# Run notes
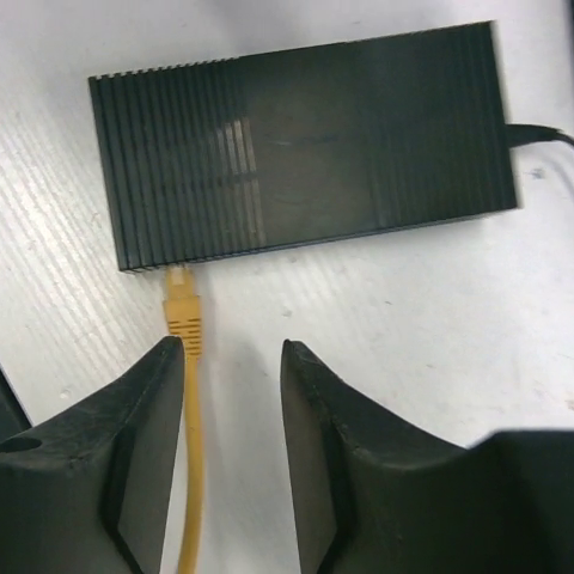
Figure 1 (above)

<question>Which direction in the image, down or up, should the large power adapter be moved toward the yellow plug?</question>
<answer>down</answer>
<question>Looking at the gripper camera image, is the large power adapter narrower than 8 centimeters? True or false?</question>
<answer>true</answer>
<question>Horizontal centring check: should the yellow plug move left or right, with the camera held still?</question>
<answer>right</answer>
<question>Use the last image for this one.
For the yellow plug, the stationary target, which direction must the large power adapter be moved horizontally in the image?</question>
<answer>left</answer>
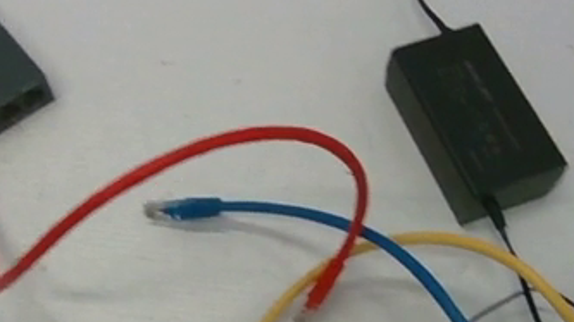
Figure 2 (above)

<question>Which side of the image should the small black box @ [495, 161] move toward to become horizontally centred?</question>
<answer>left</answer>
